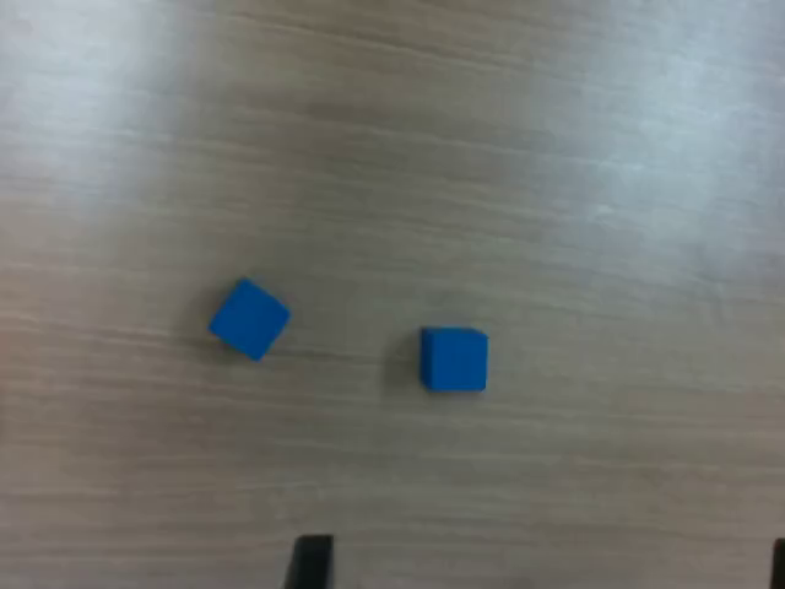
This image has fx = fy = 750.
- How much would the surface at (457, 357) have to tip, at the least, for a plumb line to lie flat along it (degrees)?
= 86
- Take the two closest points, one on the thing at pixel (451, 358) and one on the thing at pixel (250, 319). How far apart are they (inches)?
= 2.5
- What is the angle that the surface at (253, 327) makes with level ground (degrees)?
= 1
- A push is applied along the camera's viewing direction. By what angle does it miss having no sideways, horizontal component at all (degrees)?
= 12
